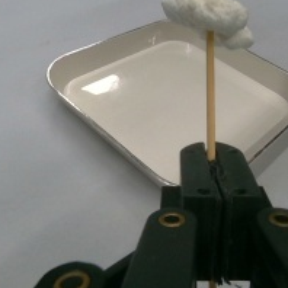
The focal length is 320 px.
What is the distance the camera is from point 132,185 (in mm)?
181

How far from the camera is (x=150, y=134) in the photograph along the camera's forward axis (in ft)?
0.681

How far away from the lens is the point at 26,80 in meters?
0.242

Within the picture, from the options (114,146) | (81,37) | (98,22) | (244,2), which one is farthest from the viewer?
(244,2)

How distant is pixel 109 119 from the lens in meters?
0.215

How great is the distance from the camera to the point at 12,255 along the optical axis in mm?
151

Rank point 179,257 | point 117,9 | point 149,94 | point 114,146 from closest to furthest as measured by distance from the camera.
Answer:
1. point 179,257
2. point 114,146
3. point 149,94
4. point 117,9

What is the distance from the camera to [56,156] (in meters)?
0.193

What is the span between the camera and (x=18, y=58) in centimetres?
26.1

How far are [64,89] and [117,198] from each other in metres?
0.099

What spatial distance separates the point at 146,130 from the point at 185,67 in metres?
0.083

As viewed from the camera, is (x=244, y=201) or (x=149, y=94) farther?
(x=149, y=94)

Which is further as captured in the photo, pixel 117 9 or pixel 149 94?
pixel 117 9

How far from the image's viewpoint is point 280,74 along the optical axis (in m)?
0.242

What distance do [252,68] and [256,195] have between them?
207 mm

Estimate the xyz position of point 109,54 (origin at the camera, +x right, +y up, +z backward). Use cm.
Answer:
(-2.6, 7.1, -25.6)

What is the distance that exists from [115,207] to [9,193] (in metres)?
0.056

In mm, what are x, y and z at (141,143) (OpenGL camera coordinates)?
(-1, 0, -202)

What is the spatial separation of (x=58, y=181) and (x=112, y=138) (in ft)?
0.125

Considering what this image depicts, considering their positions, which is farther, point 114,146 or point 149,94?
point 149,94

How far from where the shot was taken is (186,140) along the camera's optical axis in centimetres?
20.6

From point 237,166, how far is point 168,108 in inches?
5.57

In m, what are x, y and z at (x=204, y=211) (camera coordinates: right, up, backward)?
(0.015, -0.017, -0.077)
